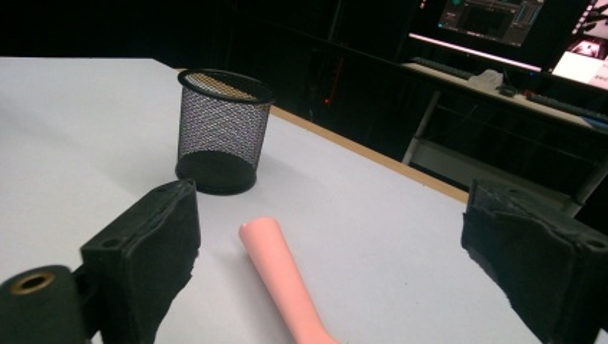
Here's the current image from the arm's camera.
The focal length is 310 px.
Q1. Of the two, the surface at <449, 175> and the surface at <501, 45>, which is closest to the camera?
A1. The surface at <501, 45>

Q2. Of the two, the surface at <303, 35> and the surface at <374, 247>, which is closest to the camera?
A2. The surface at <374, 247>

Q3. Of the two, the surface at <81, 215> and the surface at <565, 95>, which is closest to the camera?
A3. The surface at <81, 215>

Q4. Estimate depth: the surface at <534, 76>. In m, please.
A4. 1.38 meters

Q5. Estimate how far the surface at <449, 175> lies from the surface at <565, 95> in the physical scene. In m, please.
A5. 0.61 meters

